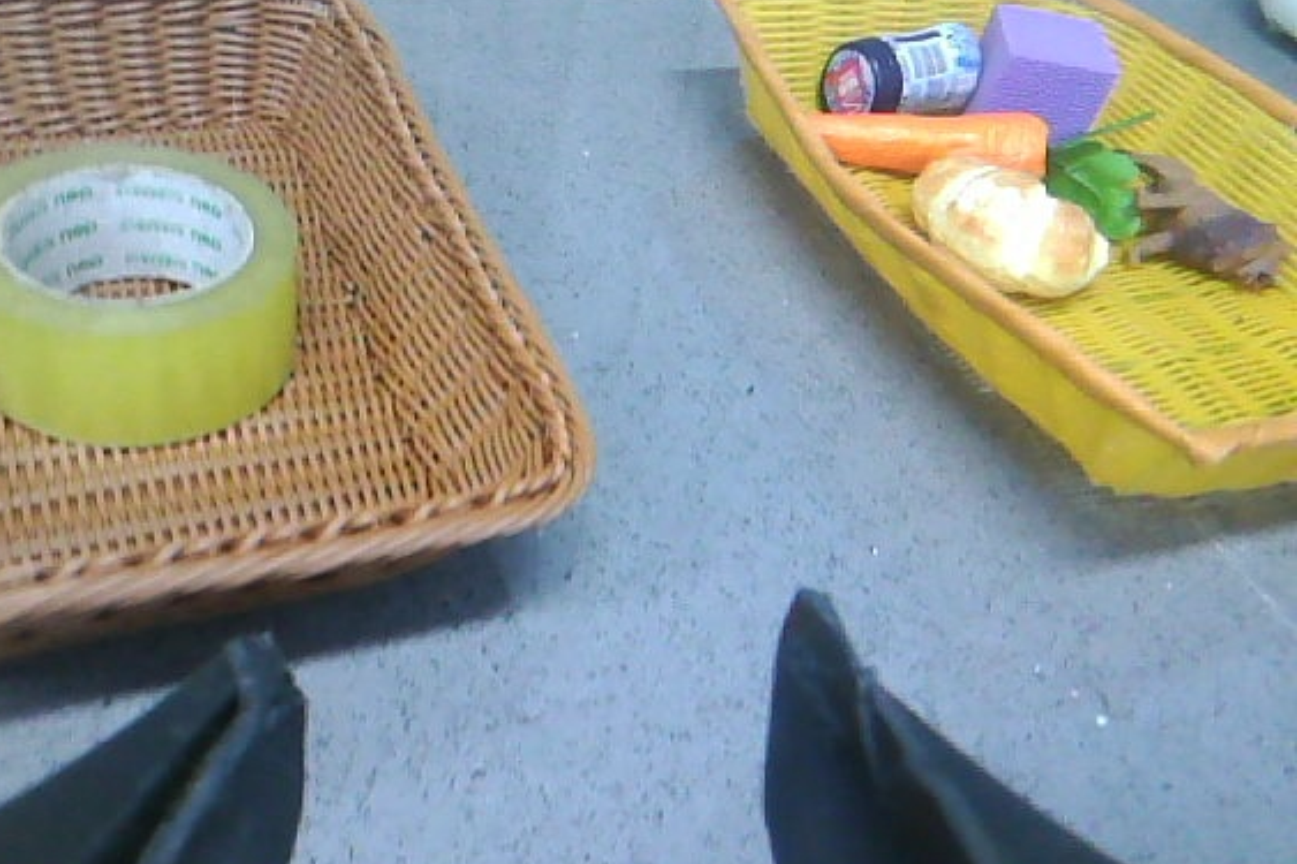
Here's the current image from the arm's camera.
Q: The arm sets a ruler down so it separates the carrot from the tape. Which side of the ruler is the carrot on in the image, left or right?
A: Right.
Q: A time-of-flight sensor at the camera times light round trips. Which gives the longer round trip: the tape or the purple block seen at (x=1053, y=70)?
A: The purple block.
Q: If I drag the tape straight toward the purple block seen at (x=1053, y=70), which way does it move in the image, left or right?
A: Right.
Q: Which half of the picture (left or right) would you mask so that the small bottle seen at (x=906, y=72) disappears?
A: Right.
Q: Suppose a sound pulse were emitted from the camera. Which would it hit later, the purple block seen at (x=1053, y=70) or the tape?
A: The purple block.
